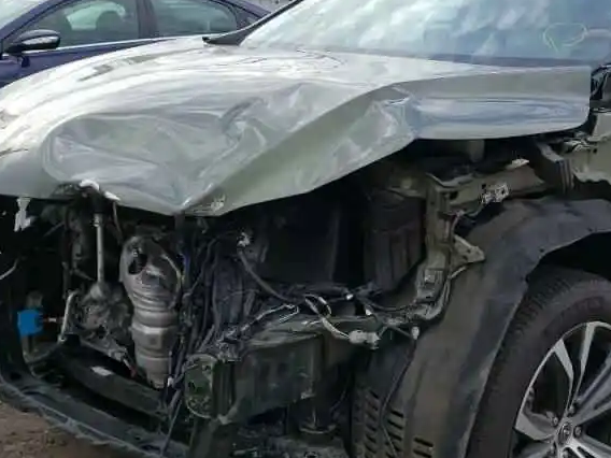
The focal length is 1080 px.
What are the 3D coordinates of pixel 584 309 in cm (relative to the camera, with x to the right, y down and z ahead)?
(74, 21, 281)

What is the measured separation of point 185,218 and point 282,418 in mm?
602

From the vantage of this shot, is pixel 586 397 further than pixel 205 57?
No

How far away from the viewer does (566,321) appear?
2.76 metres

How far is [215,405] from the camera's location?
8.18 feet

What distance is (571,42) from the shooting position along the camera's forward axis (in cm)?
328

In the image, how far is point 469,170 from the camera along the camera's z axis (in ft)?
8.82

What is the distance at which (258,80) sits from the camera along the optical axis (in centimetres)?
295

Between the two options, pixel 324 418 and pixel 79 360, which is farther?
pixel 79 360

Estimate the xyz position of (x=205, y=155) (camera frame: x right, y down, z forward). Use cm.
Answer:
(-22, -17, 252)

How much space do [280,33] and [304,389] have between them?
6.37ft

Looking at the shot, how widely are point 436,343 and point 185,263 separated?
25.0 inches

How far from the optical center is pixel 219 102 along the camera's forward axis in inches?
108

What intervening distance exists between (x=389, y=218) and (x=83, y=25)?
588 centimetres

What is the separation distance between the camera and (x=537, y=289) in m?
2.77

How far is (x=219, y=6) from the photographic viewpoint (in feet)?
28.7

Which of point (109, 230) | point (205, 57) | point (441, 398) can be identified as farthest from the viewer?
point (205, 57)

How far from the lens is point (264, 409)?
2551 millimetres

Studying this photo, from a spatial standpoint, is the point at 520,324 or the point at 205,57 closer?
the point at 520,324

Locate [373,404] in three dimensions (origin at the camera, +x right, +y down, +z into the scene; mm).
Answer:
(168, 431, 2630)

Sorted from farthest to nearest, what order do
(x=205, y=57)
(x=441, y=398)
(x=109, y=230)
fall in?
1. (x=205, y=57)
2. (x=109, y=230)
3. (x=441, y=398)

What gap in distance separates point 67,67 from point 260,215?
140cm

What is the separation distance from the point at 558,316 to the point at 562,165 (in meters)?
0.40
